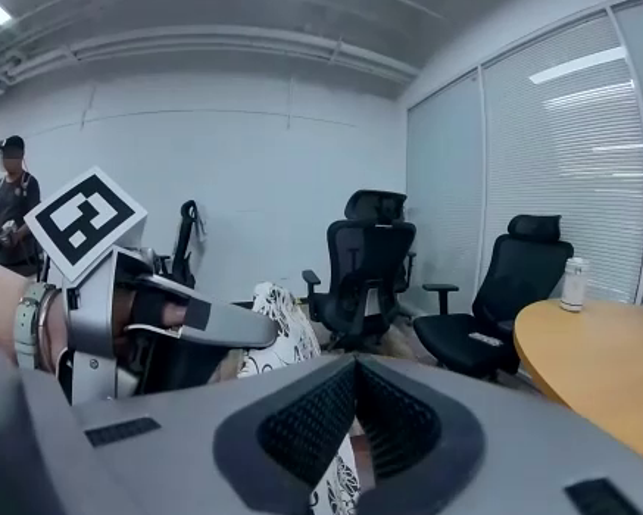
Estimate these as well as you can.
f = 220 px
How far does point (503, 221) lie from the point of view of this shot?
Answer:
about 3.9 ft
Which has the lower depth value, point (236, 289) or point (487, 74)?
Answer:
point (487, 74)
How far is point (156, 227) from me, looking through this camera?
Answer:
about 6.9 ft
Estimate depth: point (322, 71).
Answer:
about 7.1 ft
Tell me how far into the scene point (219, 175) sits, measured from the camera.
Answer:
about 7.1 ft
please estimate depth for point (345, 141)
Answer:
about 7.6 ft
